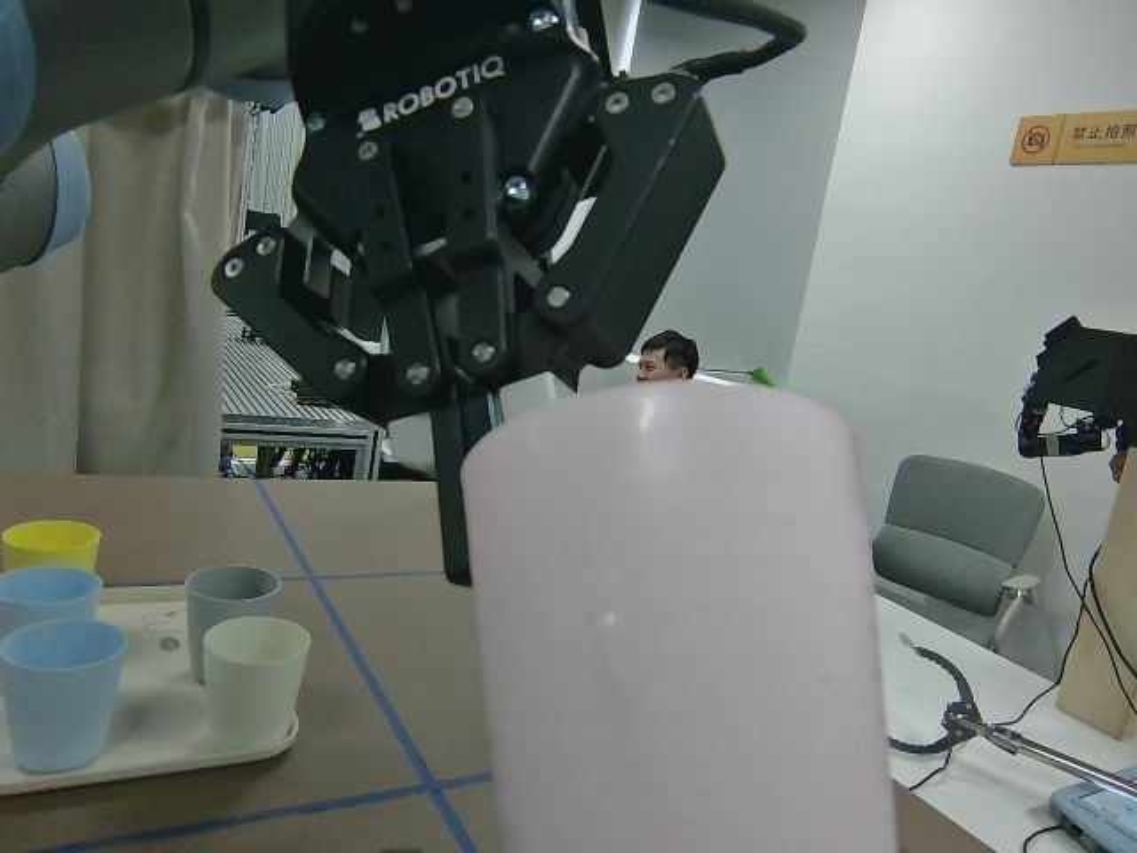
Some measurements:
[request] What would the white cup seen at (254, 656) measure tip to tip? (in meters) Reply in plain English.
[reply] Measured end to end, the white cup seen at (254, 656) is approximately 0.098 meters.
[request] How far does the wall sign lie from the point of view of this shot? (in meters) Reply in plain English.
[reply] From the look of it, the wall sign is 2.490 meters from the camera.
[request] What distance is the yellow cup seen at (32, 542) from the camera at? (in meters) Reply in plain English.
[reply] The yellow cup seen at (32, 542) sits 0.746 meters from the camera.
